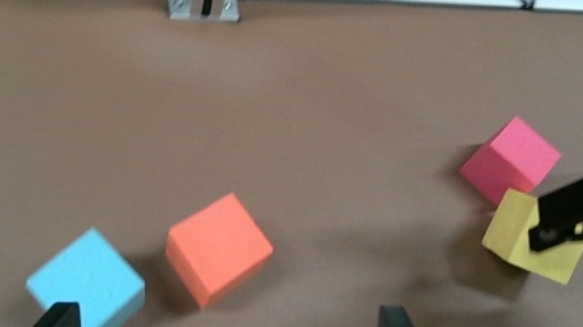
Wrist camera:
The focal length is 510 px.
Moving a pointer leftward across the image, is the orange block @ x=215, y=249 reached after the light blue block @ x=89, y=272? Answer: no
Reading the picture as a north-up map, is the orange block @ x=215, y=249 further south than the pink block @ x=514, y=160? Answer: yes
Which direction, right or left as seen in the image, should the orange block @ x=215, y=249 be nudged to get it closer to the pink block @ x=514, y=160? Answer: right
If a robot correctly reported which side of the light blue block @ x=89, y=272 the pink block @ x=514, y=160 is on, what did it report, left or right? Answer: right
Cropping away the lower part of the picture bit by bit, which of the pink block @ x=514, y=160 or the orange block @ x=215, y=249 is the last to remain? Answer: the pink block
